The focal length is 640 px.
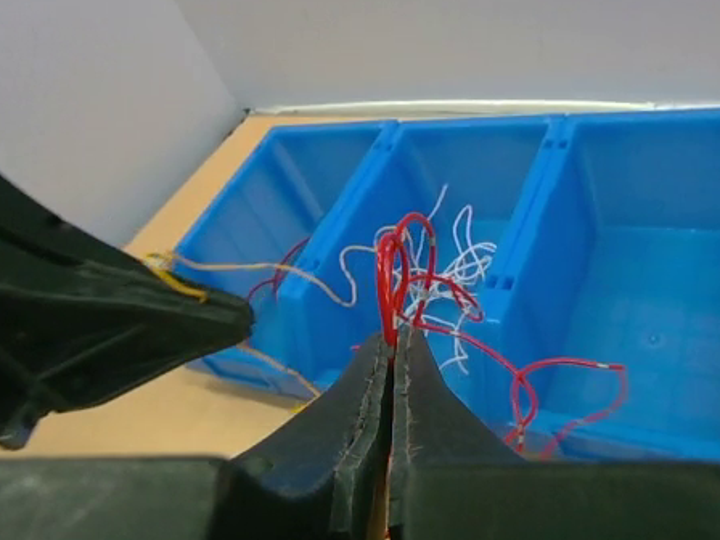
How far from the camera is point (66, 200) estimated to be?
819mm

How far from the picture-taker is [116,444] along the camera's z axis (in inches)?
23.42

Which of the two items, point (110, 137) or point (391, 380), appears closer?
point (391, 380)

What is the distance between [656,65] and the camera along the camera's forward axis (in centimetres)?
58.9

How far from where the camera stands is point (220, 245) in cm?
58.7

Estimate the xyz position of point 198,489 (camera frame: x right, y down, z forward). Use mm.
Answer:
(-8, 11, 34)

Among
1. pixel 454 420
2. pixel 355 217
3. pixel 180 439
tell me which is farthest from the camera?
pixel 180 439

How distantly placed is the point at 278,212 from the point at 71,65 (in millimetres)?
366

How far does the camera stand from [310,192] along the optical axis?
0.671 m

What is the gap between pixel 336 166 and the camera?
2.055ft

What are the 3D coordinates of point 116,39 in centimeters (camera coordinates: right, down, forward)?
(-31.1, -29.7, 83.9)

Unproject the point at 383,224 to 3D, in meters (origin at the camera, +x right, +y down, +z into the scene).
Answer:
(0.020, -0.038, 0.528)

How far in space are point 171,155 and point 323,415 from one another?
0.887 m

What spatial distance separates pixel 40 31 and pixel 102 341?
2.158 ft

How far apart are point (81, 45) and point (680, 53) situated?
0.689m

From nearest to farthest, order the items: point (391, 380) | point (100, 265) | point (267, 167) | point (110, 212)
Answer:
point (391, 380), point (100, 265), point (267, 167), point (110, 212)

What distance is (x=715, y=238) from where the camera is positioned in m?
0.469

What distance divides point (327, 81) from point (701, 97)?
0.472 metres

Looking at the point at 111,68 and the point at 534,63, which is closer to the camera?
the point at 534,63

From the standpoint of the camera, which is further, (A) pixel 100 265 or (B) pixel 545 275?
(B) pixel 545 275

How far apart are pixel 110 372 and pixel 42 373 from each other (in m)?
0.024

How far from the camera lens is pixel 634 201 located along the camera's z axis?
49.0 cm

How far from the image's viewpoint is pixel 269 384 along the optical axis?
520 millimetres
